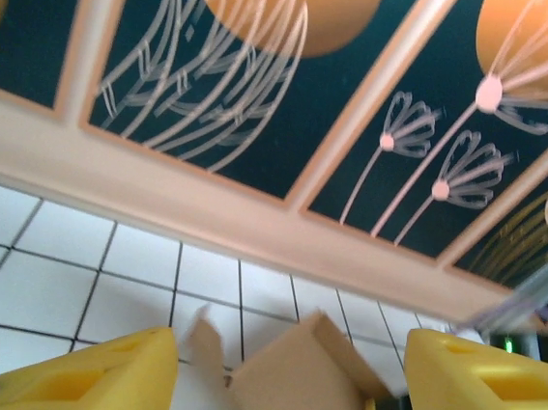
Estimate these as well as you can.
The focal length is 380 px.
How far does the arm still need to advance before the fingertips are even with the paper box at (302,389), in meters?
0.256 meters.
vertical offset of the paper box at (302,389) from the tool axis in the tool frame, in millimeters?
342 millimeters down.
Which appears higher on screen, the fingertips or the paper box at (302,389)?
The fingertips.
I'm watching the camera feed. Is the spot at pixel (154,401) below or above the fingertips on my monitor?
Below.
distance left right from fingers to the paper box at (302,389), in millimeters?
18 millimeters right.
